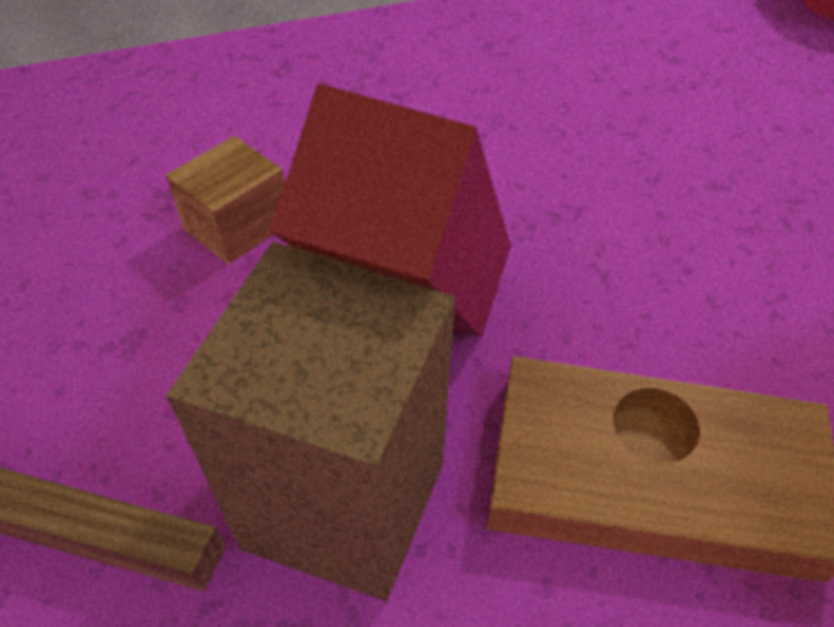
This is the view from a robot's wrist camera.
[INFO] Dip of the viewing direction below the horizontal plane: 50°
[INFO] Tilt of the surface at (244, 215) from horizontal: 90°
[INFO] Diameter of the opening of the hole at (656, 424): 1.3 inches
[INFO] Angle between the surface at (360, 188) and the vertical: 57°
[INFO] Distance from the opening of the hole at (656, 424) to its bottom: 0.6 inches
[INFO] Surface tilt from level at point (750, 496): 0°
